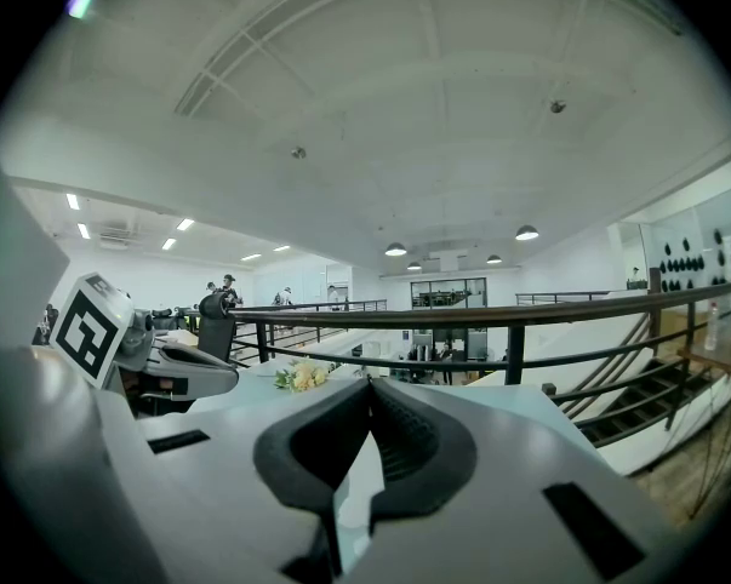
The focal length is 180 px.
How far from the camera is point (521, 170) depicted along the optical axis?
2.439 metres

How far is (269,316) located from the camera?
1044 millimetres

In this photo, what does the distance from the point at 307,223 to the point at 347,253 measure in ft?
5.230

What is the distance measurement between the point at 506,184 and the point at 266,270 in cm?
677.5

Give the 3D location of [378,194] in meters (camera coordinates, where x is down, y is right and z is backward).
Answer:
(-2.144, 0.278, -3.730)

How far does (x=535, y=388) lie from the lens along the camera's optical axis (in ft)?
1.384

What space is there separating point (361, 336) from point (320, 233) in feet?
9.887

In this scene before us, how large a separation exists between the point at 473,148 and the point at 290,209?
335.8 centimetres

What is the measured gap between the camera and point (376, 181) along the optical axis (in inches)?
131.06

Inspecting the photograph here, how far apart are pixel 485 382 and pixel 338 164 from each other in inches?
152.11

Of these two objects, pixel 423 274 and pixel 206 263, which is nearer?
pixel 206 263

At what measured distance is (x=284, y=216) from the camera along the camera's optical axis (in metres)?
2.986

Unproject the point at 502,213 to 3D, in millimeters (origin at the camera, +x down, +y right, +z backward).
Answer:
(-2084, 3598, -3903)

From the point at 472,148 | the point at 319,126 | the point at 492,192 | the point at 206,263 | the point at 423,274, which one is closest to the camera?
the point at 319,126

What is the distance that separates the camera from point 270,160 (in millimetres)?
2438

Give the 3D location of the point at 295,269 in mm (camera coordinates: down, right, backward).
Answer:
(-708, -2224, -5591)

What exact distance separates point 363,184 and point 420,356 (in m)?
6.452

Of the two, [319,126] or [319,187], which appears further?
[319,187]

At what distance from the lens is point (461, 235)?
5198 millimetres

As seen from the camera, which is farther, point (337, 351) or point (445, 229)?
point (445, 229)

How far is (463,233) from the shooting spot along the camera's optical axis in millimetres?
5087

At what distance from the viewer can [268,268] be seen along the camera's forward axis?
543.2cm

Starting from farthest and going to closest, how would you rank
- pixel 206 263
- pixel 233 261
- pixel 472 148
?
1. pixel 233 261
2. pixel 206 263
3. pixel 472 148
